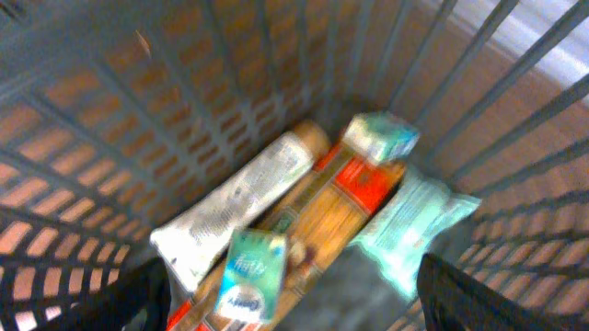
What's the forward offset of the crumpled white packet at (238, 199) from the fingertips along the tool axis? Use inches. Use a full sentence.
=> In the gripper's forward direction, the gap from the tips to the crumpled white packet at (238, 199) measures 8.0 in.
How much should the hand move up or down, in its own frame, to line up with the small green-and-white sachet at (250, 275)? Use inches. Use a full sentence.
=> The gripper's vertical error to the small green-and-white sachet at (250, 275), expressed in its own frame, is 5.1 in down.
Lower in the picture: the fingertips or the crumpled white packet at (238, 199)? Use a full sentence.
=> The fingertips are lower in the picture.
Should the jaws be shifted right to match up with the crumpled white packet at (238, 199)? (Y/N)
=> N.
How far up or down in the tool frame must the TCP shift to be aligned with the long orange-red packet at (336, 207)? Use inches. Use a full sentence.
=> The up/down offset of the long orange-red packet at (336, 207) from the tool axis, in the tool frame, is 4.1 in down.
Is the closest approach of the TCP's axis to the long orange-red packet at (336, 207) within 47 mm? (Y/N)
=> N.
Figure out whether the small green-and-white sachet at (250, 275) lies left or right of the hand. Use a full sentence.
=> The small green-and-white sachet at (250, 275) lies to the gripper's left.
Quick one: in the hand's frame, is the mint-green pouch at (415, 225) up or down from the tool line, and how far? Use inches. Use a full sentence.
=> The up/down move of the end effector in its own frame that lines it up with the mint-green pouch at (415, 225) is 4.5 in down.
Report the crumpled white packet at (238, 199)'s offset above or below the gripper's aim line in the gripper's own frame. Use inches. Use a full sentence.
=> The up/down move of the end effector in its own frame that lines it up with the crumpled white packet at (238, 199) is 4.0 in down.
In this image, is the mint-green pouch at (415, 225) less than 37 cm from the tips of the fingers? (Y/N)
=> Y.
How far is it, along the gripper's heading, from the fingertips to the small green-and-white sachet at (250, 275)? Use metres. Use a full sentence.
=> In the pointing direction, the distance still to close between the jaws and the small green-and-white sachet at (250, 275) is 0.123 m.
